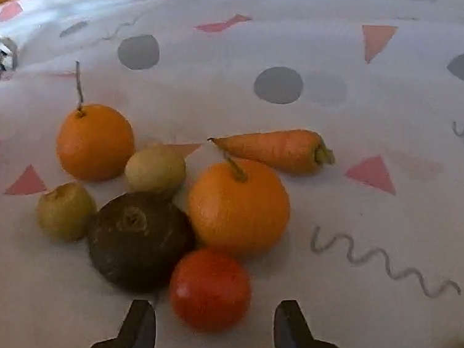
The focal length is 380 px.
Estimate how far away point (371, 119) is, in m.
0.194
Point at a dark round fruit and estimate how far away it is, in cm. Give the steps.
Pixel: (141, 236)
Endpoints: (107, 280), (168, 201)
Size in pixels = sqrt((168 - 107)**2 + (280 - 201)**2) = 100 px
Physical size ~ 3.8 cm
Depth = focal length * physical size / size in pixels = 380 * 3.8 / 100 = 14.4 cm
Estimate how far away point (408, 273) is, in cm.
13.7
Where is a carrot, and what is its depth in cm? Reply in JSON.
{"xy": [302, 153], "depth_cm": 16.4}
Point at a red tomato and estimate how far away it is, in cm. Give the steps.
Pixel: (209, 286)
Endpoints: (210, 249), (210, 331)
Size in pixels = 331 - 249 = 82 px
Physical size ~ 2.9 cm
Depth = focal length * physical size / size in pixels = 380 * 2.9 / 82 = 13.4 cm
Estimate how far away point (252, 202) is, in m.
0.133
